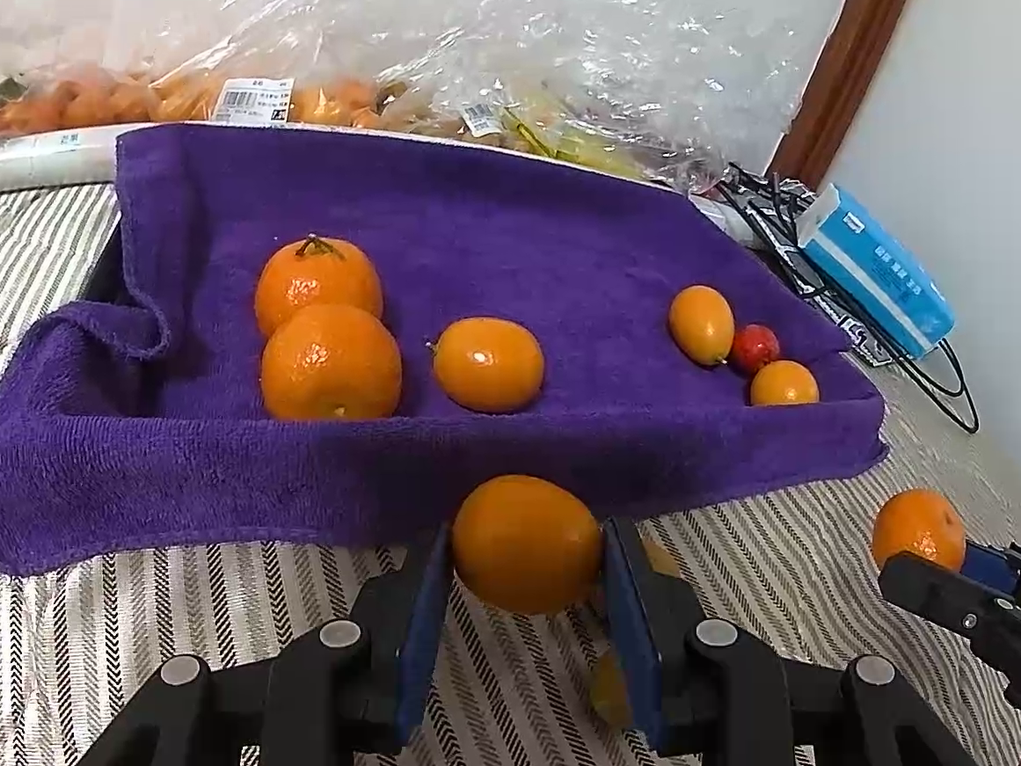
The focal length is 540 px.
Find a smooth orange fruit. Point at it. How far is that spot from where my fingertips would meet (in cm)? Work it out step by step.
Where the fingertips would meet: pixel (525, 535), depth ≈ 13.1 cm
Smooth orange fruit: pixel (489, 364), depth ≈ 17.1 cm
Forward = object depth - fingertip depth = 17.1 - 13.1 = 4.0 cm
Right of the fingertips ≈ -1.1 cm
Down from the fingertips ≈ -4.4 cm
Distance = sqrt(forward^2 + right^2 + down^2) = sqrt(4.0^2 + (-1.1)^2 + (-4.4)^2) = 6.0 cm
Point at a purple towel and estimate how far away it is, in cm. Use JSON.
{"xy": [448, 470], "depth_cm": 13.6}
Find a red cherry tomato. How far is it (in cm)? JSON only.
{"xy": [755, 346], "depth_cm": 24.5}
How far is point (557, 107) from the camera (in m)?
0.35
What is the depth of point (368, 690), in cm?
7.0
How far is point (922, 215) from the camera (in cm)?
49.6
